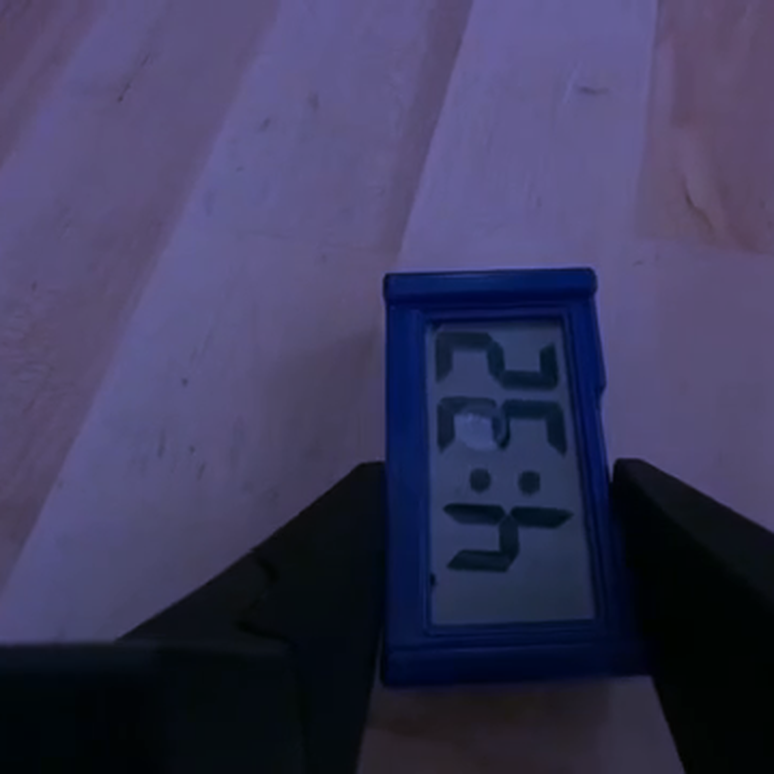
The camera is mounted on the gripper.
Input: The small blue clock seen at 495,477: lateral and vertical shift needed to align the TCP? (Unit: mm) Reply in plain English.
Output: The horizontal and vertical correction to target the small blue clock seen at 495,477 is 4 mm to the left and 10 mm up.
